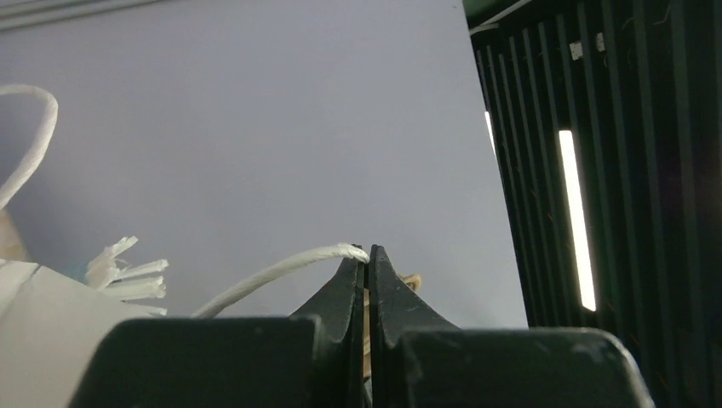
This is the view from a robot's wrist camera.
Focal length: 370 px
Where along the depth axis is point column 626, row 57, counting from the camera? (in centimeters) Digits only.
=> 160.4
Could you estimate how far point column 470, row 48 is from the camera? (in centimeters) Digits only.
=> 79.9
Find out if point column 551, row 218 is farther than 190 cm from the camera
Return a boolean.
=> True
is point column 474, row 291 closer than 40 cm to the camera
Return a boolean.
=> False
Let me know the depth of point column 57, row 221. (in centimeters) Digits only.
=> 71.0
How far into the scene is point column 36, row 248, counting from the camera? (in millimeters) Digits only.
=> 707
